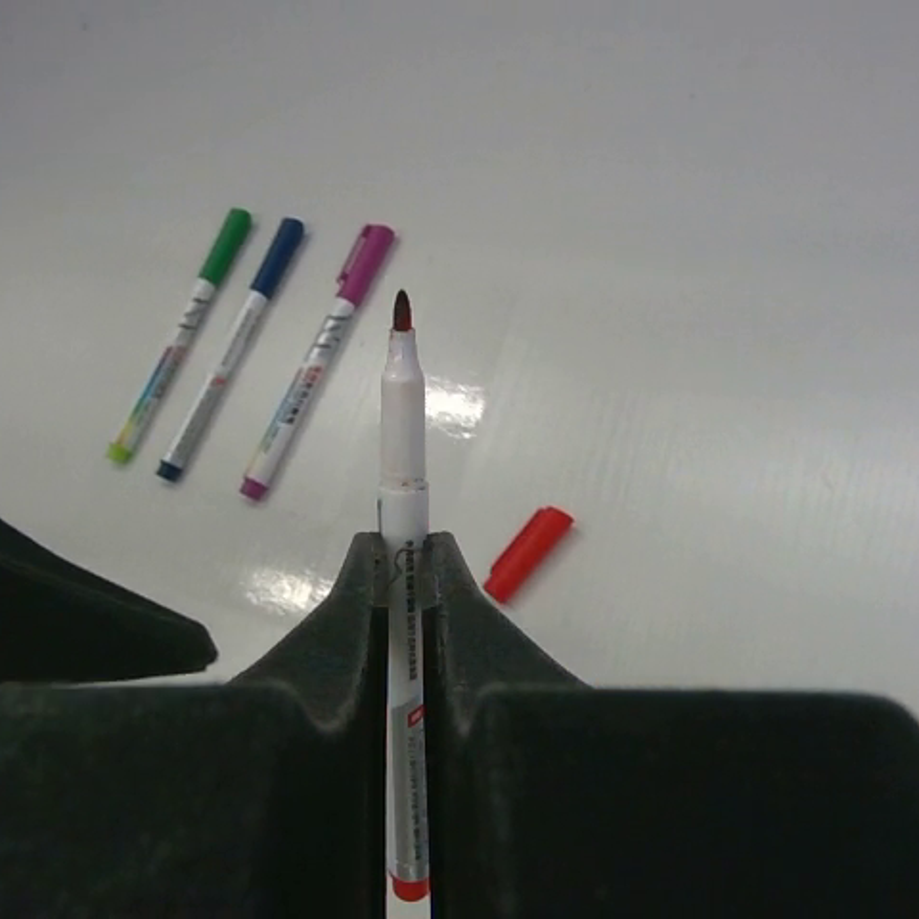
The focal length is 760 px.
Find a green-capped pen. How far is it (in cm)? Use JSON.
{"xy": [236, 224], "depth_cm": 38.3}
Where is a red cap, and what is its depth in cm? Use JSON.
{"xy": [550, 525], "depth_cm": 28.1}
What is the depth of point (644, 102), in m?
0.34
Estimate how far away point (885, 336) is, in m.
0.27
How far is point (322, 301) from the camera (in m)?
0.36
